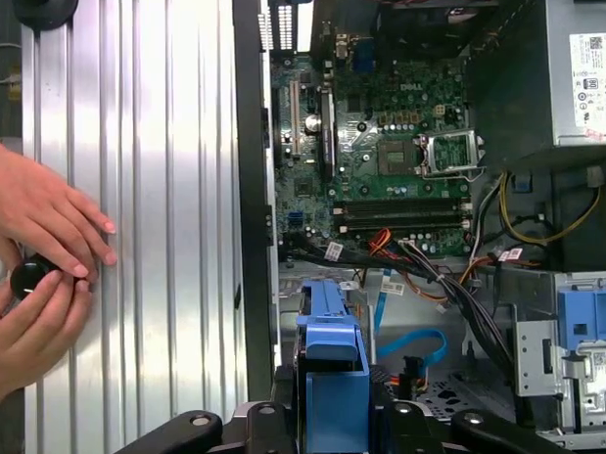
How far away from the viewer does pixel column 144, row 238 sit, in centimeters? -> Roughly 46.7 centimeters
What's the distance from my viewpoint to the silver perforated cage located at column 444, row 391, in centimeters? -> Roughly 42.5 centimeters
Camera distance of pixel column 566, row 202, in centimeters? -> Roughly 44.6 centimeters
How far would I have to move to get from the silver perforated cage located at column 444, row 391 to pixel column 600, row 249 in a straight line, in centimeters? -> Roughly 22.2 centimeters
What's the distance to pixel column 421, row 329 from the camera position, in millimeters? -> Roughly 469 millimeters
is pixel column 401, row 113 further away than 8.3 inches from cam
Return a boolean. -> True
